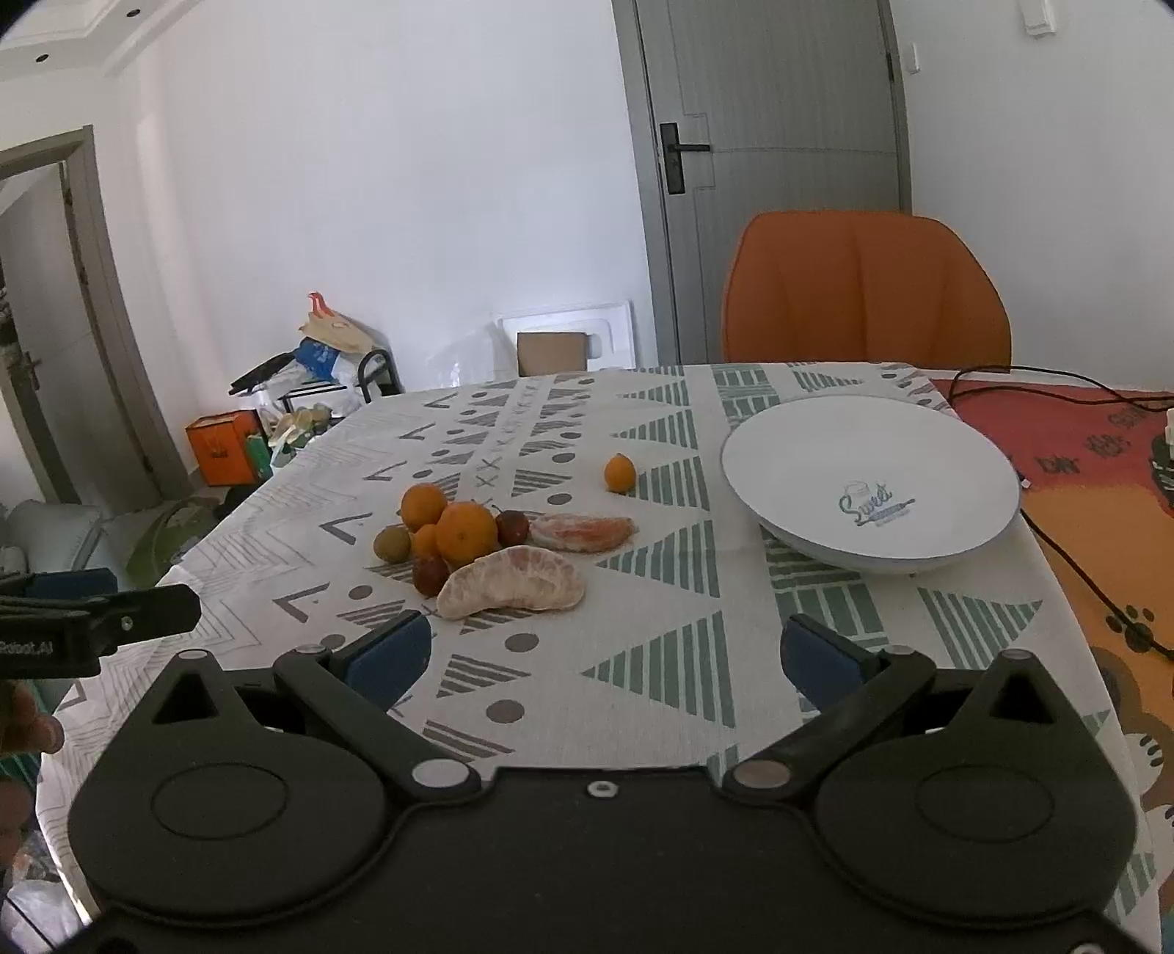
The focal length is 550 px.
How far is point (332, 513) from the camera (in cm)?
43.2
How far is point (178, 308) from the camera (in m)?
1.954
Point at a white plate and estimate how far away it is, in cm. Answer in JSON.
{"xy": [874, 485], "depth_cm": 36.1}
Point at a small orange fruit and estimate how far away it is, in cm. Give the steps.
Pixel: (467, 528)
Endpoints: (436, 543), (494, 520)
Size in pixels = sqrt((494 - 436)^2 + (543 - 520)^2) = 62 px
True size ≈ 4.1 cm
Depth = focal length * true size / size in pixels = 550 * 4.1 / 62 = 36.4 cm
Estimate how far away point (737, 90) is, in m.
1.328
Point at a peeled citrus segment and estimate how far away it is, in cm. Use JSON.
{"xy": [519, 577], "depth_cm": 31.8}
